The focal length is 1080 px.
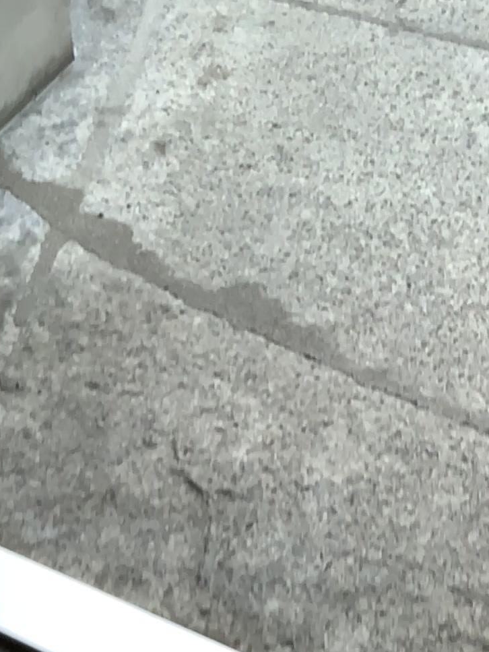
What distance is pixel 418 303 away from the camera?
1911mm

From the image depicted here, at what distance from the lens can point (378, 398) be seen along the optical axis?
1.74 metres

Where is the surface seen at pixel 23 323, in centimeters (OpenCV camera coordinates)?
(-38, 0, 187)

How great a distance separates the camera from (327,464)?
1.63m

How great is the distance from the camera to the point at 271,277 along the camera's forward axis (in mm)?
1965

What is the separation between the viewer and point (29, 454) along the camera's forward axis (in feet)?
5.41

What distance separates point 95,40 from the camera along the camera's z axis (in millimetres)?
2572

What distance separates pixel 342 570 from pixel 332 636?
0.11 meters

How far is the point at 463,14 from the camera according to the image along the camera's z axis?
263 centimetres

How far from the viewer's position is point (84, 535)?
154cm

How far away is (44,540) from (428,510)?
22.1 inches

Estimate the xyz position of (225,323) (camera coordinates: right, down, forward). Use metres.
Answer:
(-0.03, 0.00, 1.88)

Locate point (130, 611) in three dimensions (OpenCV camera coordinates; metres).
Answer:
(-0.15, 0.38, 1.43)

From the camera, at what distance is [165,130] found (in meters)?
2.30
